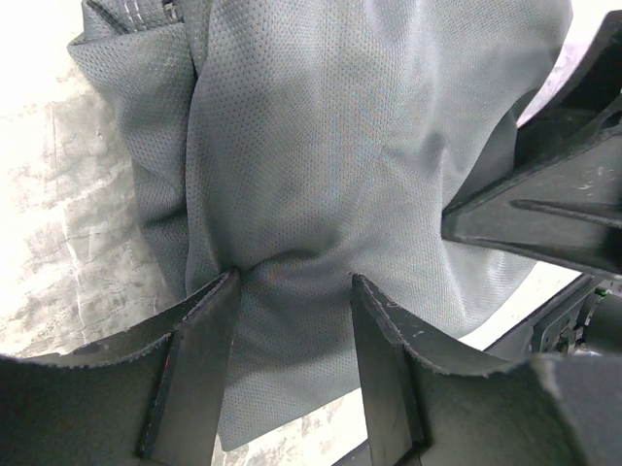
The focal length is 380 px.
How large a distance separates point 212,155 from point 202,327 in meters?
0.055

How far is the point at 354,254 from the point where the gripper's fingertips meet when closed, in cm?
2.9

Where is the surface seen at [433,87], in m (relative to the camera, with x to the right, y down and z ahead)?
(0.052, -0.062, 0.159)

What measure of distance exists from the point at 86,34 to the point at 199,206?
0.191 feet

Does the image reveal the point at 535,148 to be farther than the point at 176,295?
Yes

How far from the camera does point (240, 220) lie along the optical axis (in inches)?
5.28

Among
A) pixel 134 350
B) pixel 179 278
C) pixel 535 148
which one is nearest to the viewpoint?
pixel 134 350

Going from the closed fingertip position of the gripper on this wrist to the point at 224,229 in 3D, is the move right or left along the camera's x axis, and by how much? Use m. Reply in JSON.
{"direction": "left", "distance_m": 0.024}

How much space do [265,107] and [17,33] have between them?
6.9 cm

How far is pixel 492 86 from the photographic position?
0.586ft

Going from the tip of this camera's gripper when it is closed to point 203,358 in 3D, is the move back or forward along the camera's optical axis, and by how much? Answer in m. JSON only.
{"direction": "back", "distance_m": 0.047}

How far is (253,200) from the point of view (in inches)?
5.17

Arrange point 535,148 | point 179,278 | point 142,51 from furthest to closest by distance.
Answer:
point 535,148 > point 179,278 > point 142,51

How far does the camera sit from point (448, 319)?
188mm

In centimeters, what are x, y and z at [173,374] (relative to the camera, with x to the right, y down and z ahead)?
(-2.9, 3.0, 8.1)

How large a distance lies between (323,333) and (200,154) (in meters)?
0.088

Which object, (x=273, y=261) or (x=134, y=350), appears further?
(x=273, y=261)

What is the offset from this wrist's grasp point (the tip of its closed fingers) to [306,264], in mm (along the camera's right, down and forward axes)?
(5, -6, 3)

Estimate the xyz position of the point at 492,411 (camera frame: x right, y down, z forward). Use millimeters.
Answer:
(21, 20, 43)

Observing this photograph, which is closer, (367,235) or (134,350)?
(134,350)

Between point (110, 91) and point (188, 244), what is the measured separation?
0.054m

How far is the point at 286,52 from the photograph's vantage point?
4.42 inches

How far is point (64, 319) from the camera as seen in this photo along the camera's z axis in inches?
4.96

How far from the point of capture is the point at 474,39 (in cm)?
16.4

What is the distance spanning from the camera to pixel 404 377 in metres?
0.069

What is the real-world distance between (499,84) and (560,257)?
0.086m

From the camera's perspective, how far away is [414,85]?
0.490 ft
